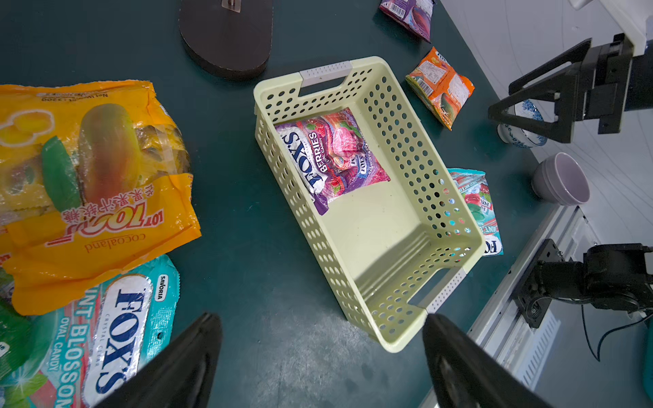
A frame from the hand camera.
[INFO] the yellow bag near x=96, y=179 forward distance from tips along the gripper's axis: 119mm
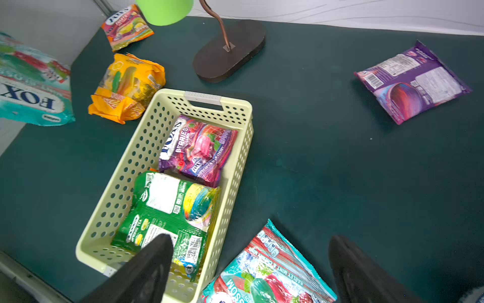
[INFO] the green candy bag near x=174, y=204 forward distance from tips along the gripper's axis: 163mm
